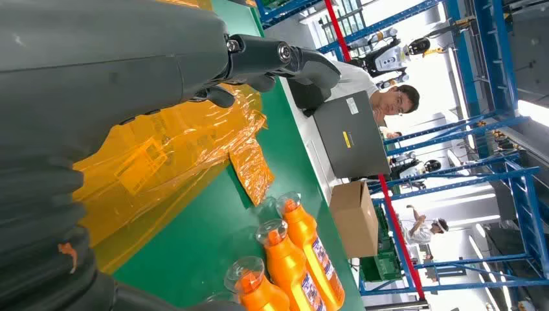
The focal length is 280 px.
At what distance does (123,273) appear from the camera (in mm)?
253
